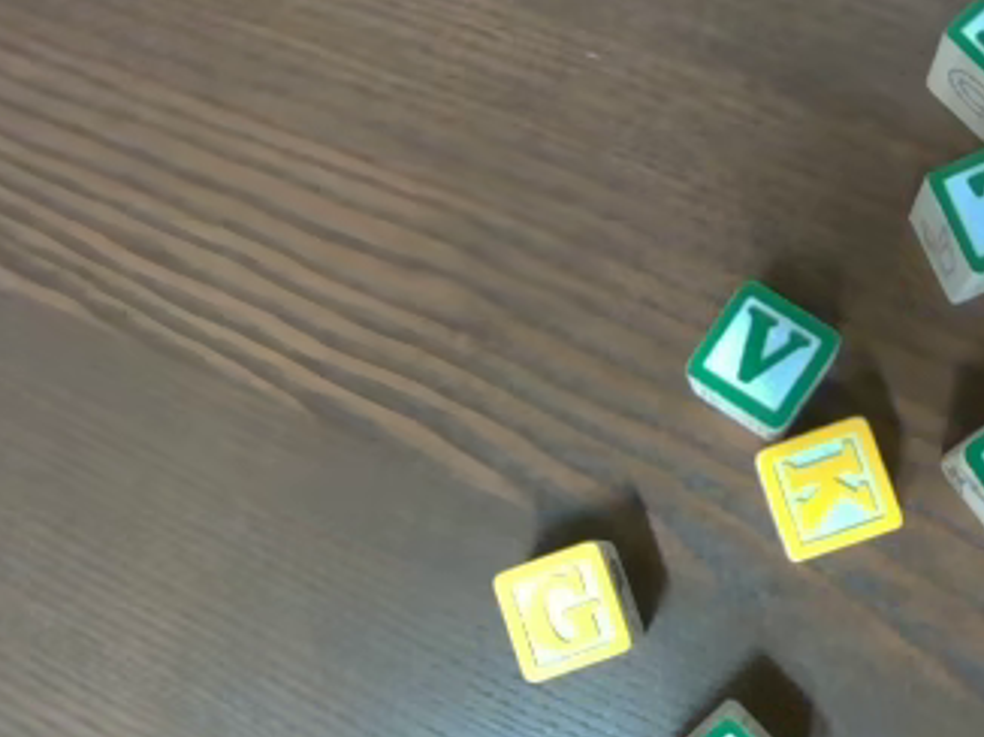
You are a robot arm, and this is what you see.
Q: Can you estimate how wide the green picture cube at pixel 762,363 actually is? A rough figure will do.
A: ~30 millimeters
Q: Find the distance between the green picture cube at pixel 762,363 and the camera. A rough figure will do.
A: ~254 millimeters
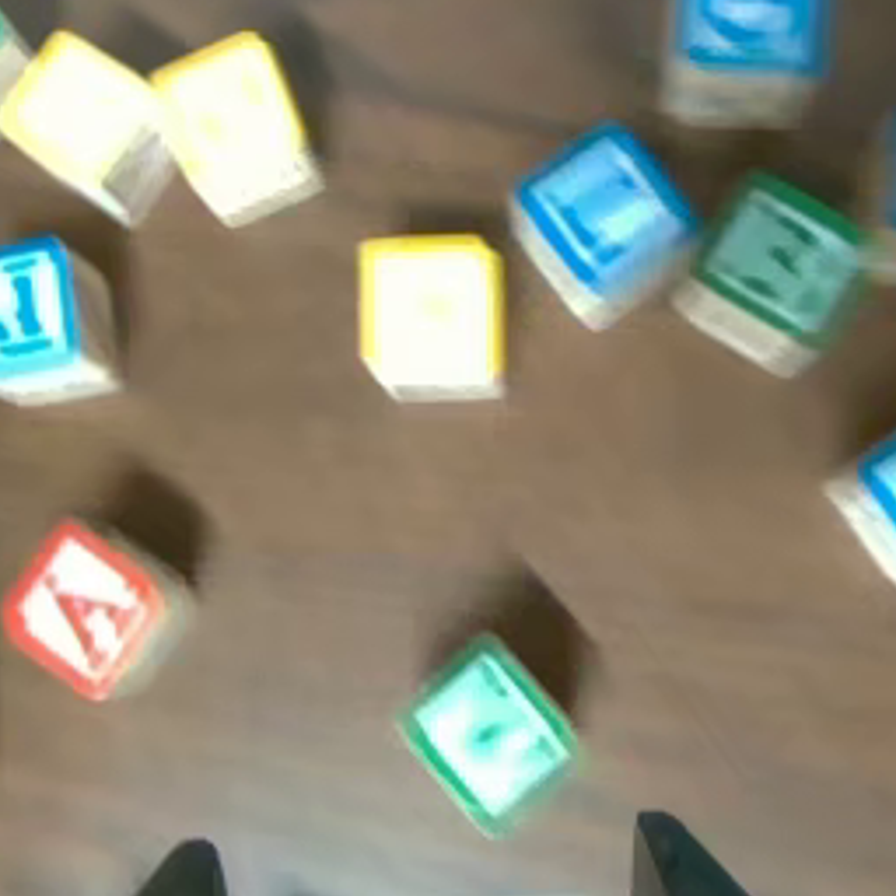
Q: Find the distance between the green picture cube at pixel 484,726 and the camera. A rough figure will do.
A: ~255 millimeters
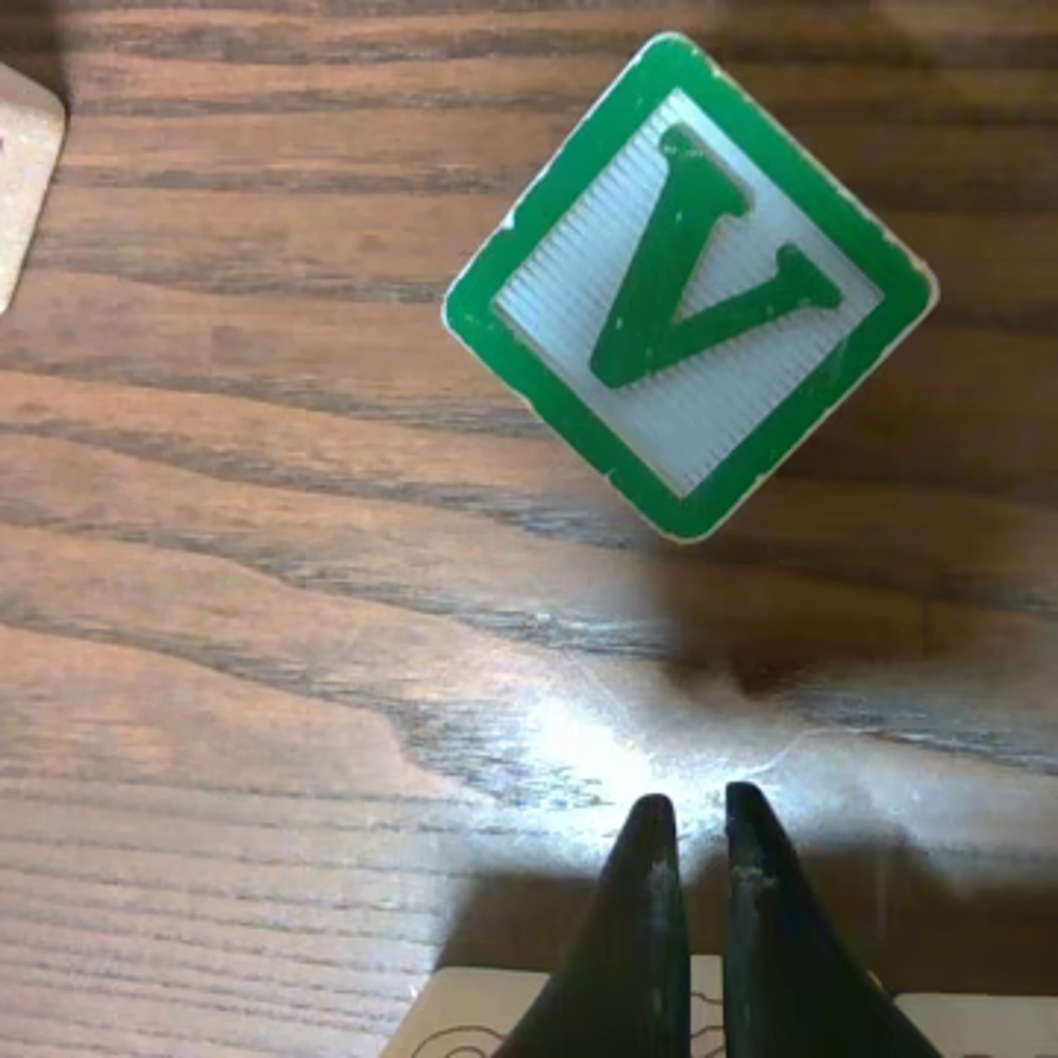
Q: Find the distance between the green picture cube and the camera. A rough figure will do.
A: ~75 millimeters
